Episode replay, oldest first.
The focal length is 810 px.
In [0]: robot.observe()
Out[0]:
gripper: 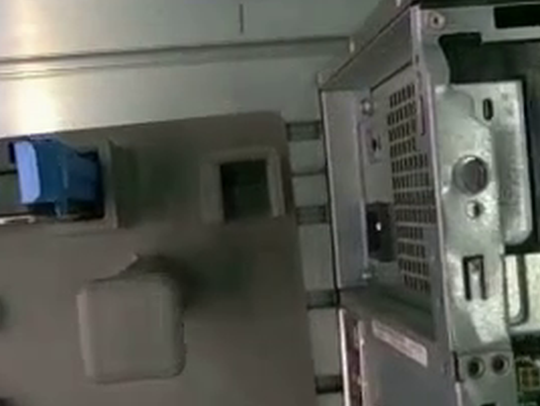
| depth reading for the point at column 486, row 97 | 21 centimetres. |
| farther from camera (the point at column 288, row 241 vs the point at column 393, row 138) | The point at column 288, row 241. |
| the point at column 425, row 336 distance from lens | 24 centimetres. |
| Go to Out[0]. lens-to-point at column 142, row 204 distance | 37 centimetres. |
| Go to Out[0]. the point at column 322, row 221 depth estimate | 38 centimetres. |
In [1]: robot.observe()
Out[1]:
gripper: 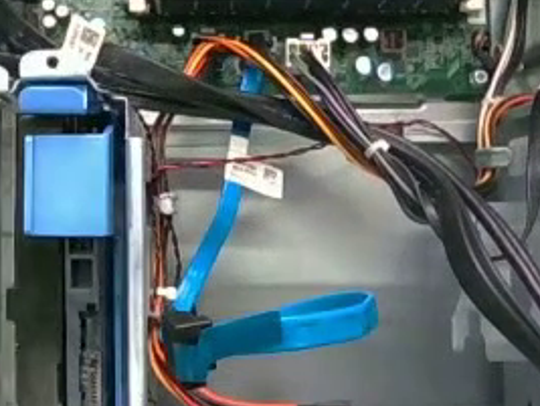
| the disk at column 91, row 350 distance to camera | 21 centimetres. |
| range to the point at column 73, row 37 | 27 centimetres. |
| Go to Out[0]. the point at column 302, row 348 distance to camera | 38 centimetres. |
